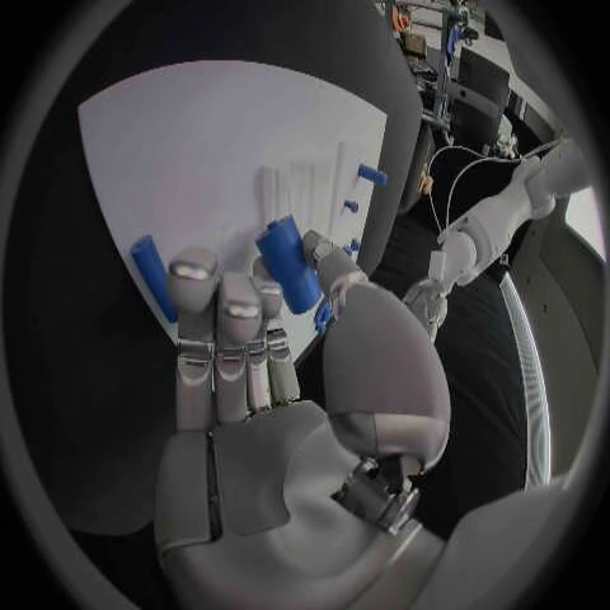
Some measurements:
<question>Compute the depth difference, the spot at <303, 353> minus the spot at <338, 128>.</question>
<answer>Approx. 10.2 inches.</answer>
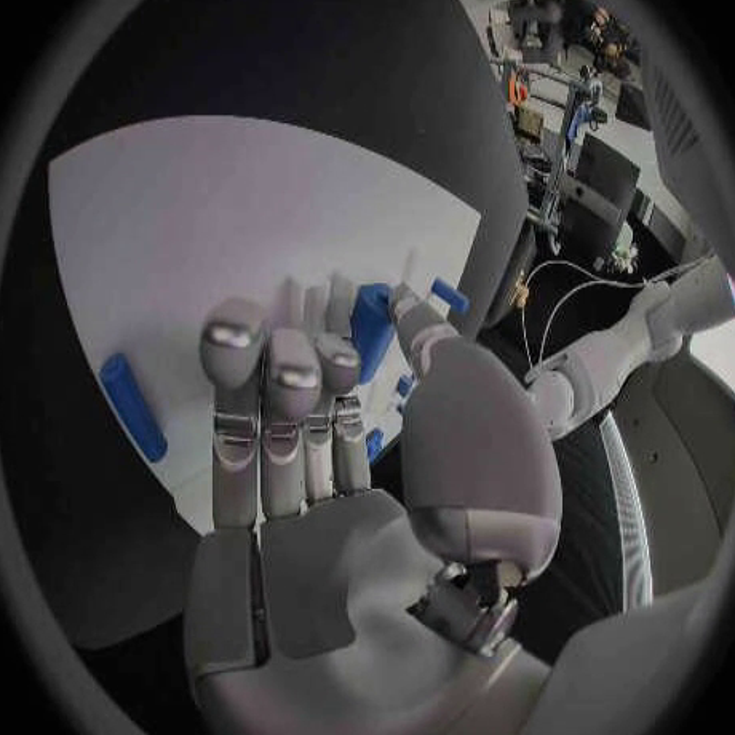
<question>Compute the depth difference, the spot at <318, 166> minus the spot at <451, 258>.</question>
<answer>Approx. -6.0 inches.</answer>
